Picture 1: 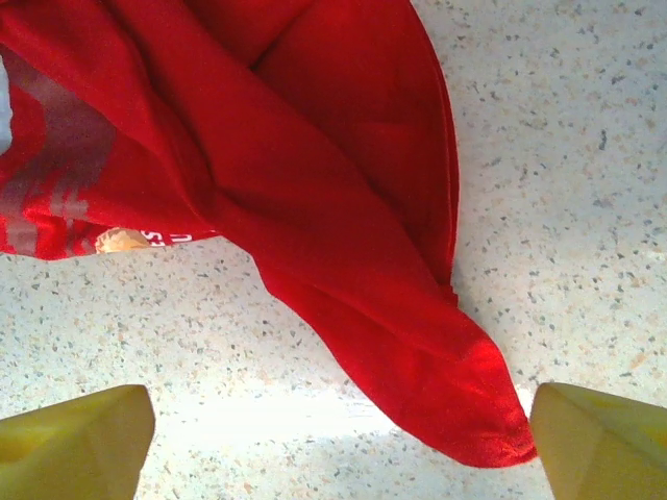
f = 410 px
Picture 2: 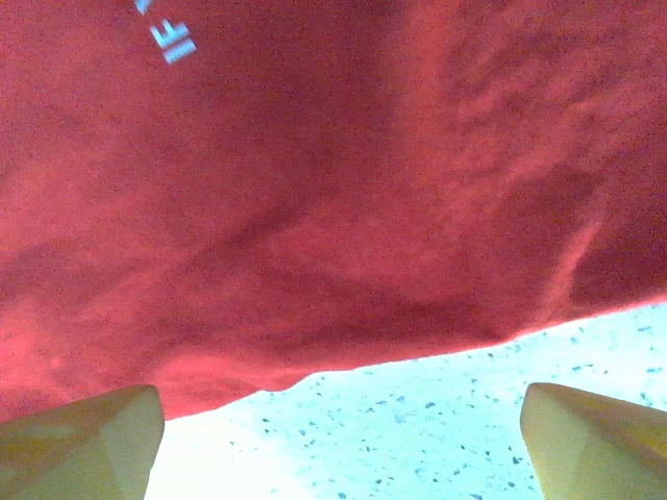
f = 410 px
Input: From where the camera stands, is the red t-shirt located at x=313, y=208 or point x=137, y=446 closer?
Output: point x=137, y=446
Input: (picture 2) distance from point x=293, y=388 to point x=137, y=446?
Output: approximately 6.2 cm
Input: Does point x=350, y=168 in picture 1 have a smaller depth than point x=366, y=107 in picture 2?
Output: no
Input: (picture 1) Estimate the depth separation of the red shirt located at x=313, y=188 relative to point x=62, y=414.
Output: approximately 8.0 cm
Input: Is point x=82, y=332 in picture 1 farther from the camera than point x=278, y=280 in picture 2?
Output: yes
